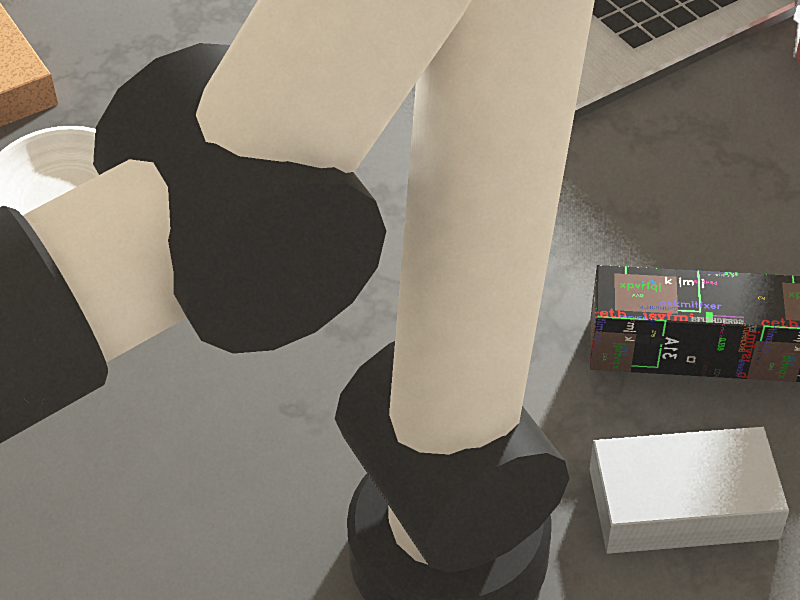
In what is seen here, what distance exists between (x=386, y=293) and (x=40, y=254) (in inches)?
16.10

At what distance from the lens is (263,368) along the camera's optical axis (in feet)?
2.80

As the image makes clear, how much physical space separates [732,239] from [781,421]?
134 mm

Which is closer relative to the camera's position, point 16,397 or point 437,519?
point 16,397

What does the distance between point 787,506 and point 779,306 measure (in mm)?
116

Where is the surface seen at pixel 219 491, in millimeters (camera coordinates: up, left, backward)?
(-100, 94, -800)

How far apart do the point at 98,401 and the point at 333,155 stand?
14.82 inches

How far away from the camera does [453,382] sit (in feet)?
2.05

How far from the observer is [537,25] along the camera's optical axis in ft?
1.63

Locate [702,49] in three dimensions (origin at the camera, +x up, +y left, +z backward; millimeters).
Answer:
(165, -199, -1011)

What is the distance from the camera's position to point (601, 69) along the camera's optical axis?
99.7 centimetres

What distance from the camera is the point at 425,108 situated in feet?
1.78

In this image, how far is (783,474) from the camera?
80.1cm

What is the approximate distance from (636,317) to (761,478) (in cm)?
10.8

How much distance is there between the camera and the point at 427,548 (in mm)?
668

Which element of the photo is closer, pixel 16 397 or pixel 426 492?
pixel 16 397

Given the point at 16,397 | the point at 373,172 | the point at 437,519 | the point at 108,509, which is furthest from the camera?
the point at 373,172

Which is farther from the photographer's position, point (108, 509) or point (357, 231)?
point (108, 509)

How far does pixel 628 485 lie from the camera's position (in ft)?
2.51

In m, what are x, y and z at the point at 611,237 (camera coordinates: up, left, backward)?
(0.037, -0.126, -0.915)

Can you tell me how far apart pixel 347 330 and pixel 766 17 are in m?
0.38

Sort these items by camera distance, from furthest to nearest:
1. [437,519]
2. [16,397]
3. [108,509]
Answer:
[108,509] → [437,519] → [16,397]

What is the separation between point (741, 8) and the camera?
1035 mm
